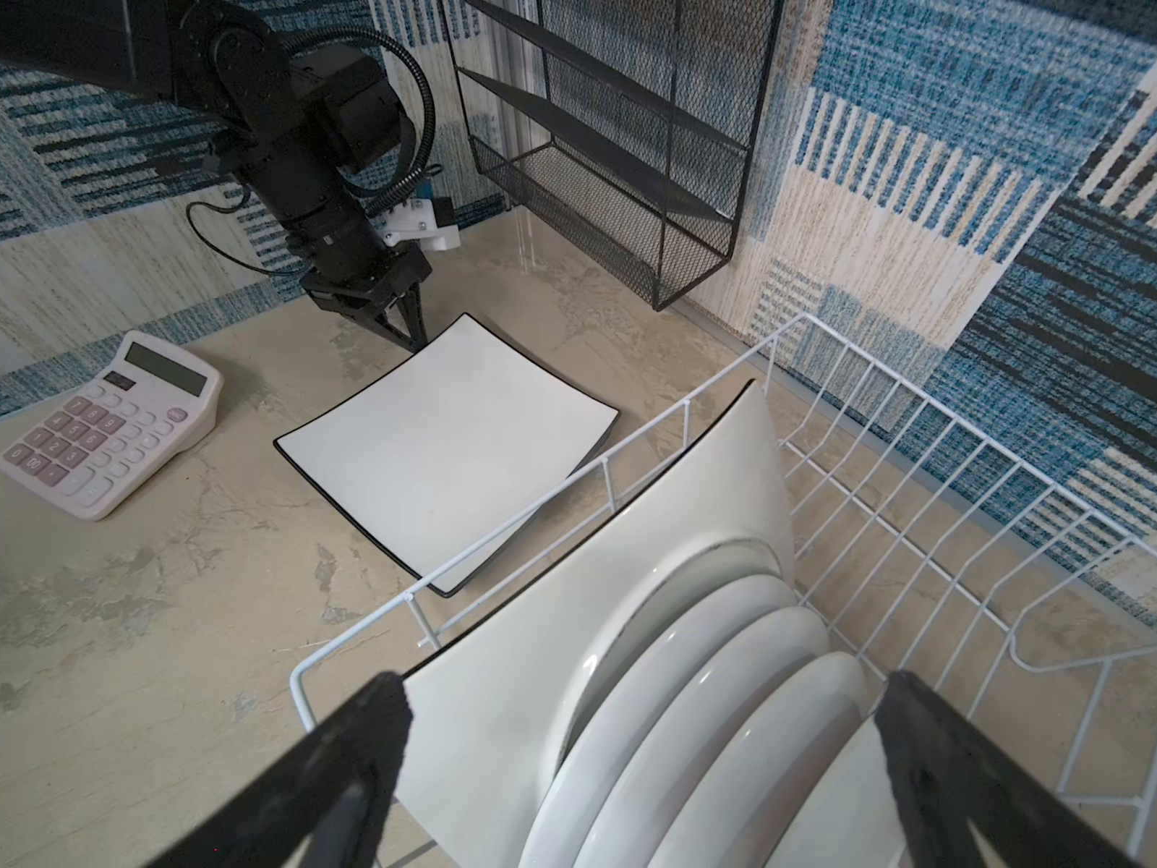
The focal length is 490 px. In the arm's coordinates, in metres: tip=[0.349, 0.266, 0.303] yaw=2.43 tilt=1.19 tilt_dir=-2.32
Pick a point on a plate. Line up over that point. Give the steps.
Plate: pixel (780, 643)
Going straight down, the gripper lands at: (613, 791)
Gap right in the picture ≈ 0.073 m
Gap up in the picture ≈ 0.053 m
Picture right, in the arm's axes = (cos(yaw), sin(yaw)) = (cos(2.43), sin(2.43)) = (-0.757, 0.653)
Picture up, in the arm's axes = (-sin(yaw), cos(yaw)) = (-0.653, -0.757)
Move = gap right · picture right + gap up · picture up = 0.073 · (-0.757, 0.653) + 0.053 · (-0.653, -0.757) = (-0.090, 0.008) m
New position = tip + move = (0.349, 0.266) + (-0.090, 0.008) = (0.259, 0.274) m
Distance to move = √((-0.090)² + 0.008²) = 0.090 m
Lined up before moving (within 0.02 m)? 0.090 ≥ 0.02, so no
